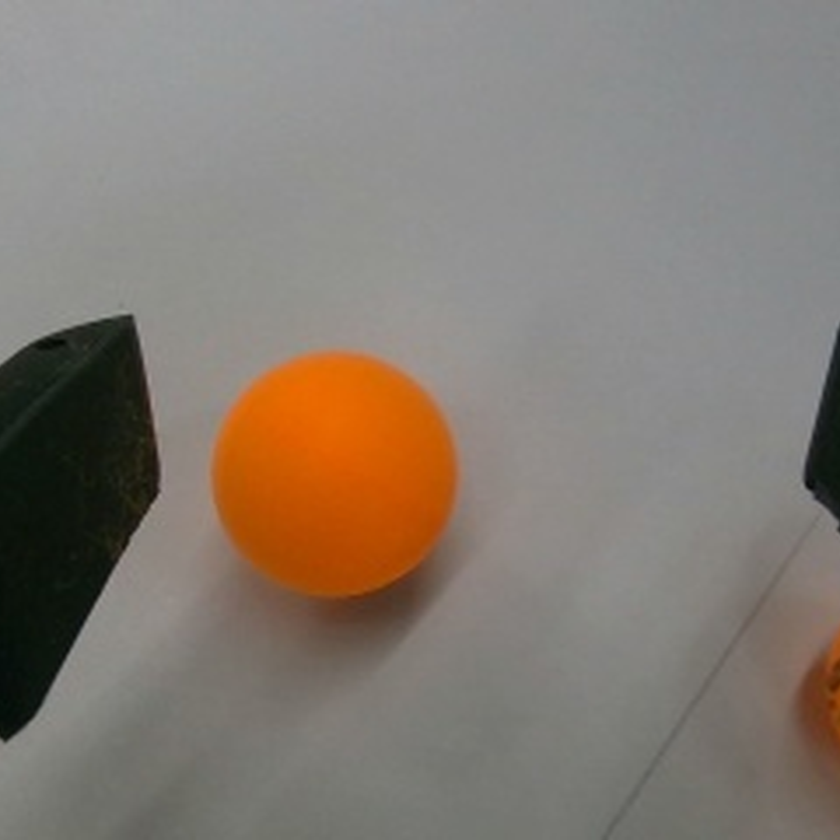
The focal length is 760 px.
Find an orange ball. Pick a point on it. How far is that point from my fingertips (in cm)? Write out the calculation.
Where the fingertips would meet: pixel (467, 387), depth: about 10.8 cm
Orange ball: pixel (334, 460), depth: about 10.8 cm
Ahead = object depth - fingertip depth = 10.8 - 10.8 = 0.0 cm
Right of the fingertips: about -1.9 cm
Down from the fingertips: about 1.0 cm
Straight-line distance = sqrt(ahead^2 + right^2 + down^2) = sqrt(0.0^2 + (-1.9)^2 + 1.0^2) = 2.1 cm
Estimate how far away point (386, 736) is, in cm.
12.7
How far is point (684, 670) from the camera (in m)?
0.139
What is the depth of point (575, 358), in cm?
16.8
